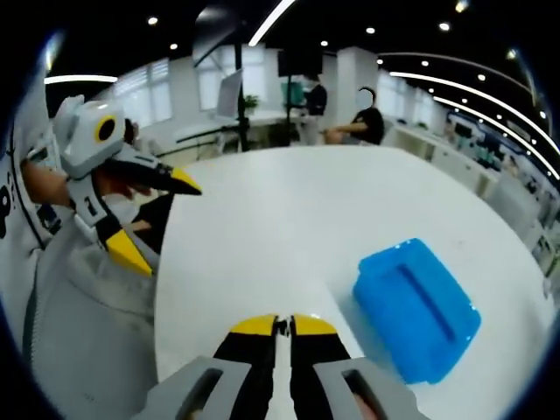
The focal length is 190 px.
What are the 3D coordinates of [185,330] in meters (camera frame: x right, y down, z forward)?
(-0.117, 0.128, 0.173)

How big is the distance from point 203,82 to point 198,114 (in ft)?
2.36

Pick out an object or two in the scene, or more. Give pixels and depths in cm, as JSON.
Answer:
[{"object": "container", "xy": [417, 310], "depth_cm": 18.3}]

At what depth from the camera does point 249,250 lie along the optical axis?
0.922ft

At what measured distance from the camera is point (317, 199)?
1.305 feet

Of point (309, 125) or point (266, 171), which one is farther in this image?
point (309, 125)

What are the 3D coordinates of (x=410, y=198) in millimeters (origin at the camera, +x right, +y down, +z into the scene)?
(354, -69, 423)

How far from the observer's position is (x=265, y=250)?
28.1 centimetres

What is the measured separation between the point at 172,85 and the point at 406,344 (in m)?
4.58

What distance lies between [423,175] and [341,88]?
3.13 meters

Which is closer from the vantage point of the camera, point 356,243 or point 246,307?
point 246,307

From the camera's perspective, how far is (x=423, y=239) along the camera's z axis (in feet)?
0.97

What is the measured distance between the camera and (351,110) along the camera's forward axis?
278.0 centimetres

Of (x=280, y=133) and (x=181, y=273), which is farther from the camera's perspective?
(x=280, y=133)

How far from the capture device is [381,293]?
0.528ft

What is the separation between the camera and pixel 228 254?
0.27 m

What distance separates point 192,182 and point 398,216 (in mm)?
397

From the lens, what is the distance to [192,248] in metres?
0.28
